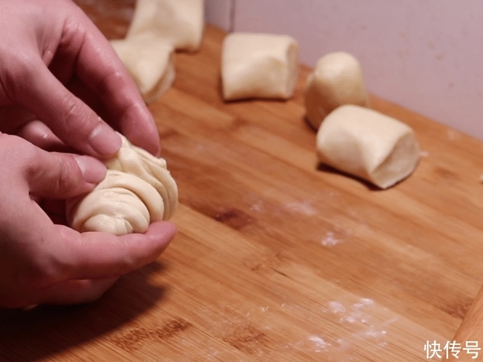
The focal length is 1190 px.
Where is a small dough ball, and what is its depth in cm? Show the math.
Position in the image: (126, 195)
Edge pixels: (70, 226), (168, 171)
Size in the image = √((168 − 70)² + (226 − 171)²) = 112 px
Physical size ≈ 5.7 cm
Distance from the camera = focal length × physical size / size in the image = 1190 × 5.7 / 112 = 60.6 cm
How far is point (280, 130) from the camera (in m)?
0.757
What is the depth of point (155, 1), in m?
0.839
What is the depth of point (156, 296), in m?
0.626
